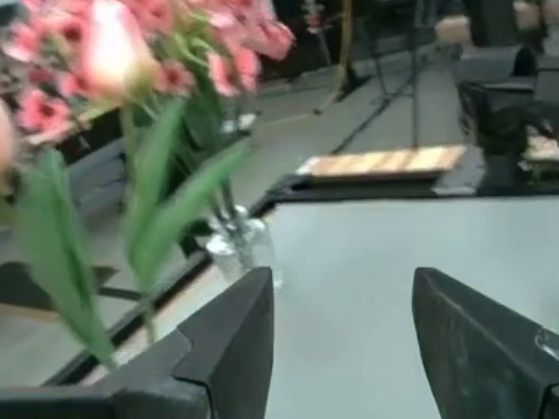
The z-distance from the camera to the surface at (503, 248) is 48 cm.
The surface at (40, 256) has a depth from the camera of 23 cm.
The 3D distance between the surface at (150, 179) and the surface at (40, 256) comes to 7 cm.
The depth of the surface at (82, 167) is 343 cm.
